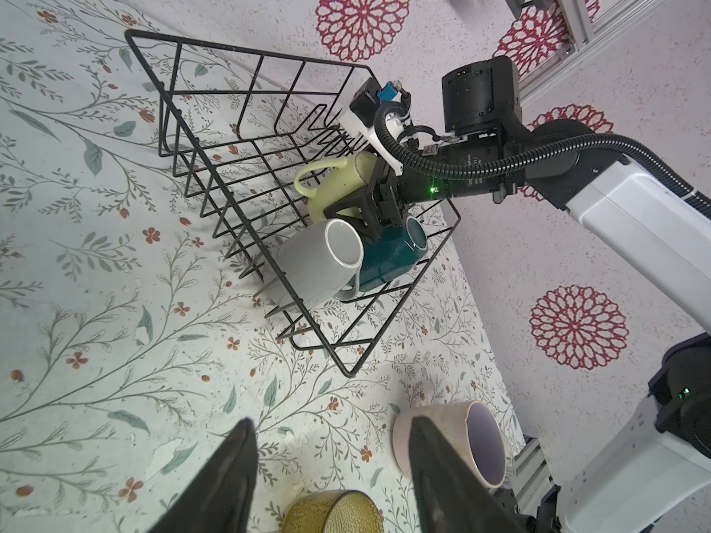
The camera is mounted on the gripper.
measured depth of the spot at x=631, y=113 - 647 mm
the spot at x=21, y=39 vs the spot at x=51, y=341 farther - the spot at x=21, y=39
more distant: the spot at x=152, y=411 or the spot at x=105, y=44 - the spot at x=105, y=44
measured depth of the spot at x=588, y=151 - 269 mm
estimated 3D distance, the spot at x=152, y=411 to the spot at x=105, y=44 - 402 mm
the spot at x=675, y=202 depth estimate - 260 mm
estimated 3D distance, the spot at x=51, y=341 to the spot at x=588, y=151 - 465 mm
